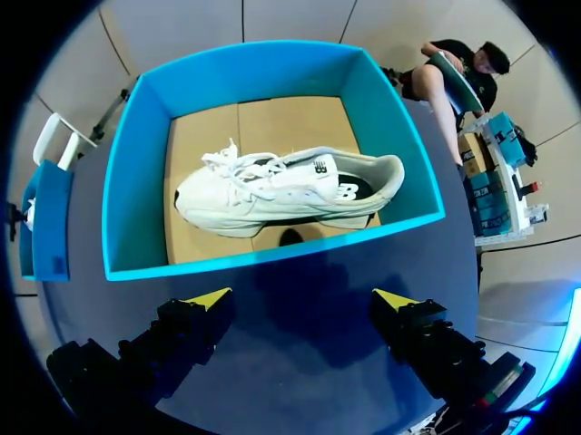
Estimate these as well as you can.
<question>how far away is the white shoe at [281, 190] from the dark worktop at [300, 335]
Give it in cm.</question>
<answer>Approximately 22.3 centimetres</answer>
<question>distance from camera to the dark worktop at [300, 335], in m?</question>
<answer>Approximately 0.262 metres</answer>
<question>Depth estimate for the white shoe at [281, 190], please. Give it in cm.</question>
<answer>Approximately 18.1 centimetres</answer>
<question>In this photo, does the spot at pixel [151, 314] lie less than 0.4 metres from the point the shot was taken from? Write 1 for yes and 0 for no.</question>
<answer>1</answer>
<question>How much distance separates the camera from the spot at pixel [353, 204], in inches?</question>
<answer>Approximately 8.0 inches</answer>
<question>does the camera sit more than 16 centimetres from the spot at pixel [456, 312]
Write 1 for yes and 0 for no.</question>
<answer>1</answer>
